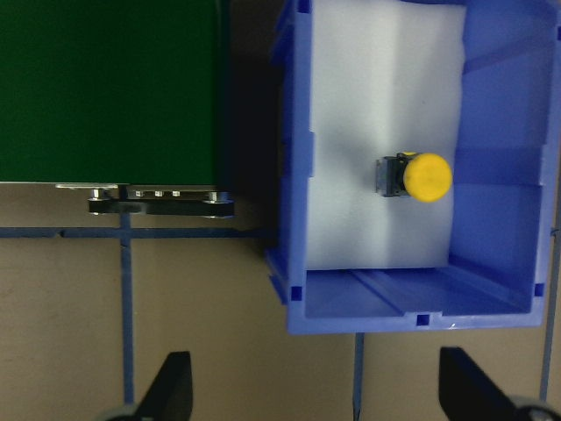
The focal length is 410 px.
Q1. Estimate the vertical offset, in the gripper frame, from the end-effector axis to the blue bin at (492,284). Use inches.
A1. 1.1 in down

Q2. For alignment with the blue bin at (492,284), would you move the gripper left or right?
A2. right

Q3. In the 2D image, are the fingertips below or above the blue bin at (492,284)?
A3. below

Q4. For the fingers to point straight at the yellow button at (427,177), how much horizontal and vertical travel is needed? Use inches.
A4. 3.9 in right and 2.6 in up

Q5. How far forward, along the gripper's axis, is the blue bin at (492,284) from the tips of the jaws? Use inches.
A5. 7.5 in

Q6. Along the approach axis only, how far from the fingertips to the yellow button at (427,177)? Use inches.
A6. 6.5 in

